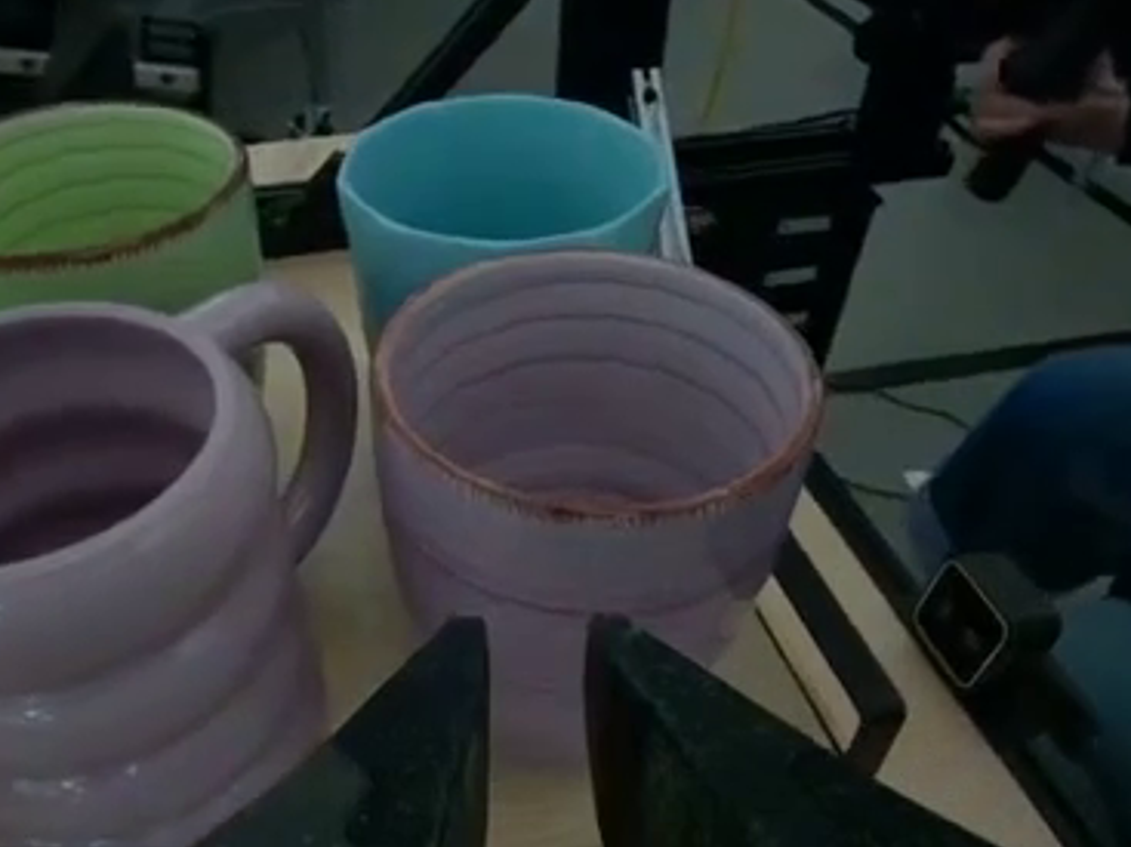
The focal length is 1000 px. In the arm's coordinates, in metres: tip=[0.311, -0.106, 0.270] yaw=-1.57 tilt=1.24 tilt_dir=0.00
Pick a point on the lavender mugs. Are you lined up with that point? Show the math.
Lavender mugs: at (57, 599)
Going straight down, the gripper lands at: (544, 808)
Error right in the image ~ -0.074 m
Error up in the image ~ 0.038 m
Image right, in the arm's axes = (cos(yaw), sin(yaw)) = (cos(-1.57), sin(-1.57)) = (0.001, -1.000)
Image up, in the arm's axes = (-sin(yaw), cos(yaw)) = (1.000, 0.001)
Move = error right * image right + error up * image up = -0.074 * (0.001, -1.000) + 0.038 * (1.000, 0.001) = (0.038, 0.074) m
Goal = tip + move = (0.311, -0.106) + (0.038, 0.074) = (0.349, -0.032) m
Distance to move = sqrt(0.038**2 + 0.074**2) = 0.083 m
Lined up (within 0.02 m)? 0.083 >= 0.02, so no
